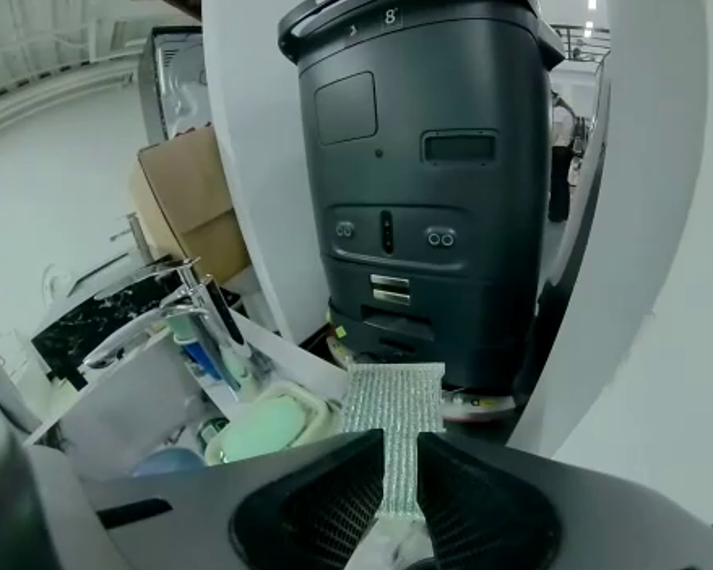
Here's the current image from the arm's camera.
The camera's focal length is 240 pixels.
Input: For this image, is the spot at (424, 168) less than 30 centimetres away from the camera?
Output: no
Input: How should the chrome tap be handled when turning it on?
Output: Move its handle gently and gradually so the water doesn't splash.
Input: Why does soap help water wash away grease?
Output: Its molecules bind to both oil and water
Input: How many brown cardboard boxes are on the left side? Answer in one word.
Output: One
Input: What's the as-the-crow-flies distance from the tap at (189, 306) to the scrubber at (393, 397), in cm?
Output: about 21.0 centimetres
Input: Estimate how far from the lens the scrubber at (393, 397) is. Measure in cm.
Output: about 18.2 centimetres
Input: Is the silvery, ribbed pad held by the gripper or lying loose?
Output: Held by the gripper
